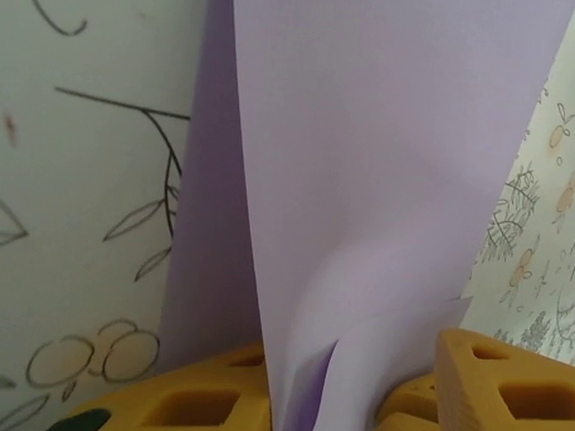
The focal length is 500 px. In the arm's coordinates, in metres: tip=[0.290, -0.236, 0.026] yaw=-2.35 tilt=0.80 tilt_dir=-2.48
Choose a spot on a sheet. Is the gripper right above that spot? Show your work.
Sheet: at (376, 96)
Going straight down, the gripper lands at: (316, 314)
Gap right in the image ~ 0.019 m
Gap up in the image ~ 0.043 m
Image right, in the arm's axes = (cos(yaw), sin(yaw)) = (cos(-2.35), sin(-2.35)) = (-0.703, -0.711)
Image up, in the arm's axes = (-sin(yaw), cos(yaw)) = (0.711, -0.703)
Move = gap right * image right + gap up * image up = 0.019 * (-0.703, -0.711) + 0.043 * (0.711, -0.703) = (0.017, -0.044) m
Goal = tip + move = (0.290, -0.236) + (0.017, -0.044) = (0.307, -0.280) m
Length of the move = sqrt(0.017**2 + (-0.044)**2) = 0.047 m
Lined up (within 0.02 m)? 0.047 >= 0.02, so no
